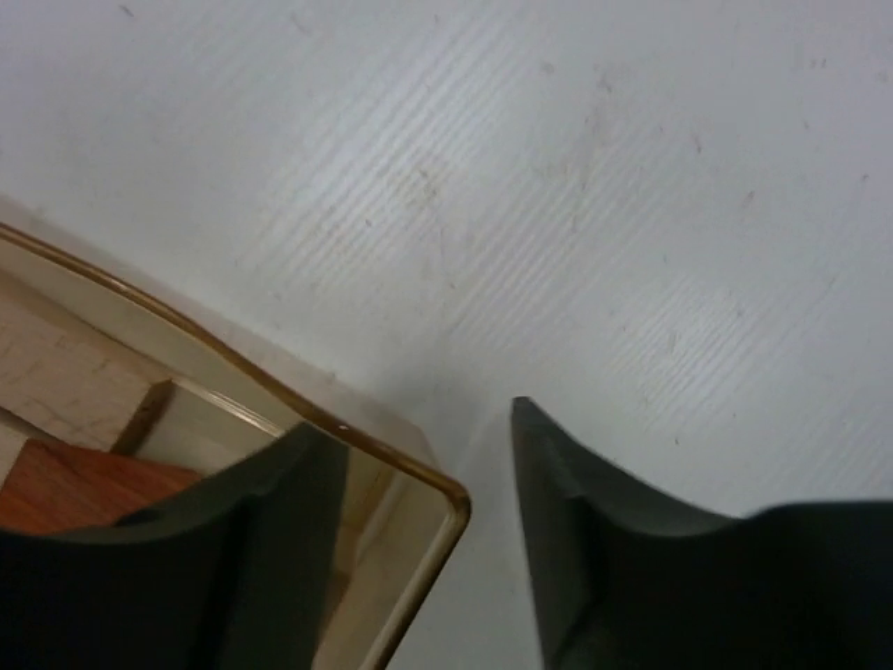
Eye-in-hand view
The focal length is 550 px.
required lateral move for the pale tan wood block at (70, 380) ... left
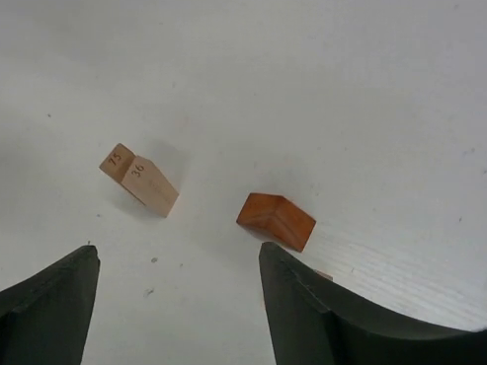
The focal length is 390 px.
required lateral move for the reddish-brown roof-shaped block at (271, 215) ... right
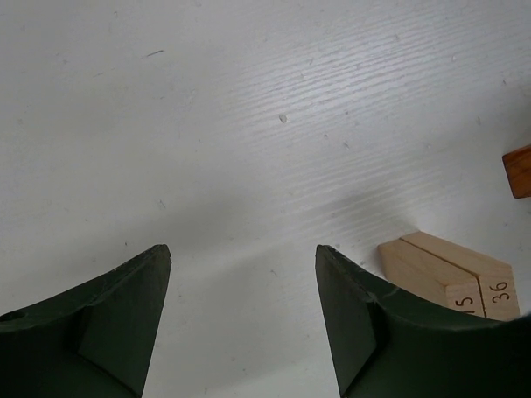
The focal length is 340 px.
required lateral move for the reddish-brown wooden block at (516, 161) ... right
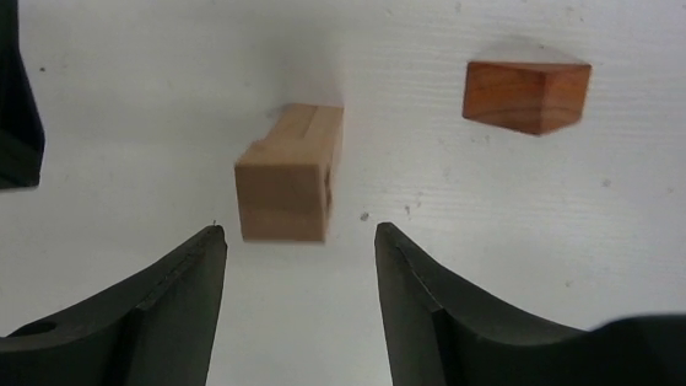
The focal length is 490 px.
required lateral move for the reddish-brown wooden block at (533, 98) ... right
